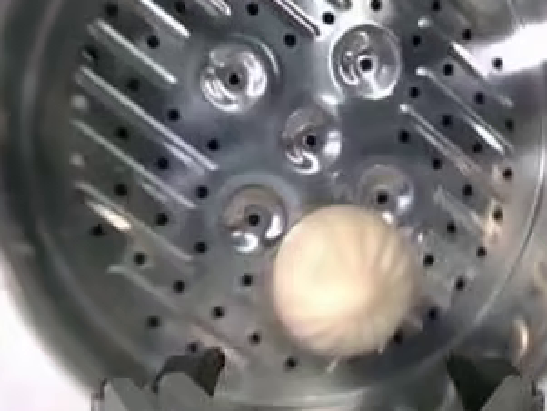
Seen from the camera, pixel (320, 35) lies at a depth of 33 centimetres.
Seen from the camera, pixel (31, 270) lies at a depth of 27 centimetres.
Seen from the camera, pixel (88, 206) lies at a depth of 31 centimetres.
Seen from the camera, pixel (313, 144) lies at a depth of 33 centimetres.
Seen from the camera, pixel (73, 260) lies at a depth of 29 centimetres.
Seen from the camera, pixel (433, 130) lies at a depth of 34 centimetres.
